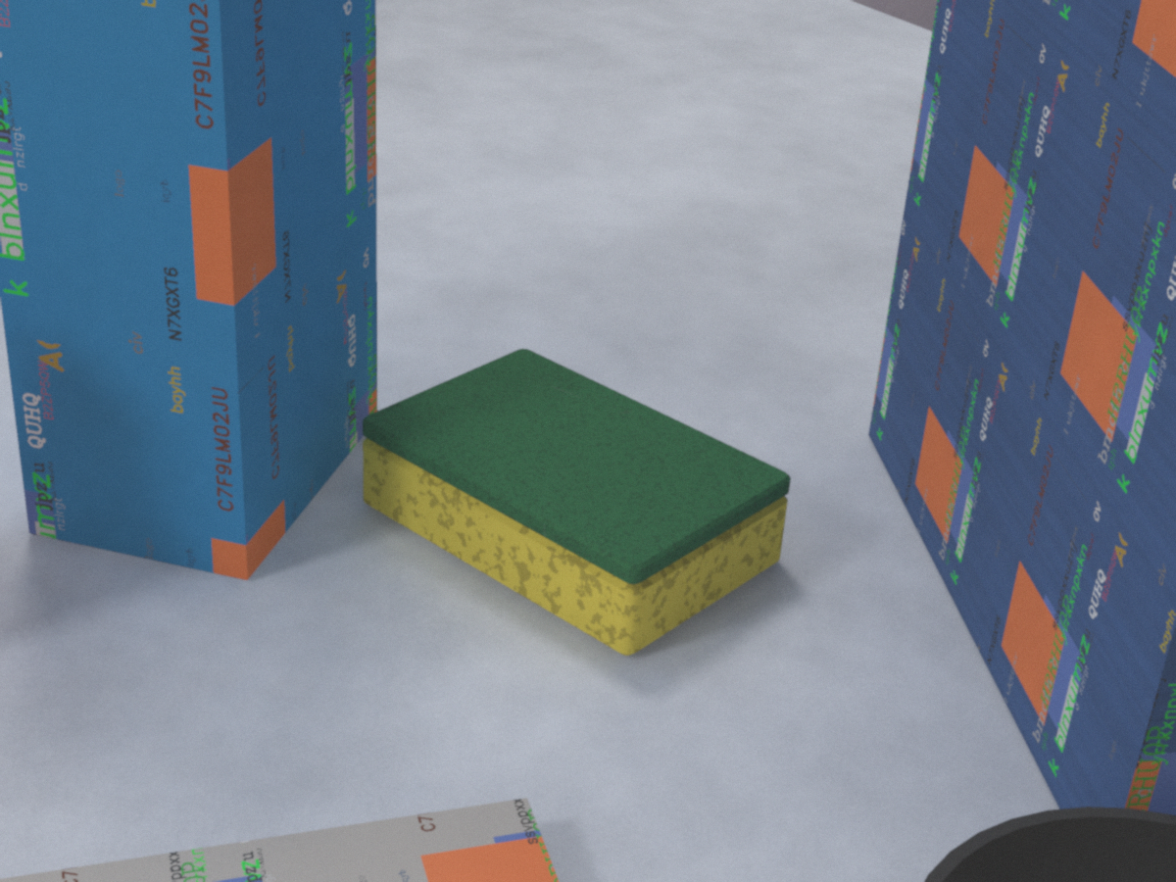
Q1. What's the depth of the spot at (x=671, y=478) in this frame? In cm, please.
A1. 47.0

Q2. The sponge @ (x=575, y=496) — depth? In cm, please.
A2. 46.0

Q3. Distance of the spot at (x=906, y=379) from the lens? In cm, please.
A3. 51.6

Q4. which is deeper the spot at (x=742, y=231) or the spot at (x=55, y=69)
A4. spot at (x=742, y=231)

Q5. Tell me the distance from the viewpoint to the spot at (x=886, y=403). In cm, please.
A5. 53.6

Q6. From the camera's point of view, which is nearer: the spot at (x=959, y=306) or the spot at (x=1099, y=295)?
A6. spot at (x=1099, y=295)

